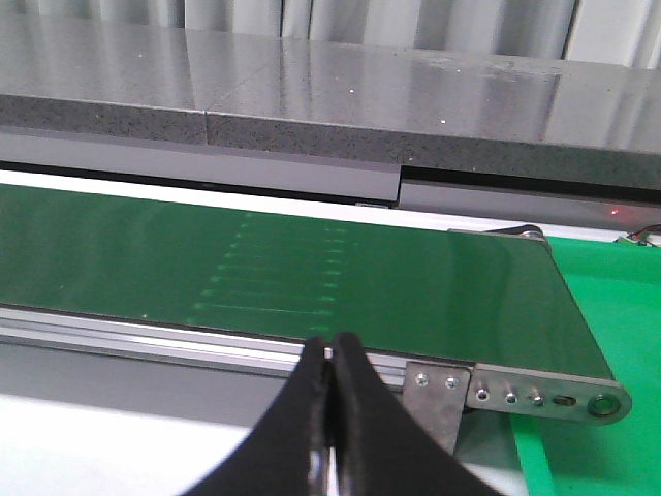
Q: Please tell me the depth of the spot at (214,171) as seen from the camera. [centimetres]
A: 59.7 cm
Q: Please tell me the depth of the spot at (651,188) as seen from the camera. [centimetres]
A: 54.2 cm
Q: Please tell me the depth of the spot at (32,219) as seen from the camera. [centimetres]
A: 37.5 cm
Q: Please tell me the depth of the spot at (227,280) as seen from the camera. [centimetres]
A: 32.3 cm
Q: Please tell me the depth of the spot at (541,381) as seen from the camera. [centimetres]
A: 26.4 cm
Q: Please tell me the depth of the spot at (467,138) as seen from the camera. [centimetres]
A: 53.8 cm
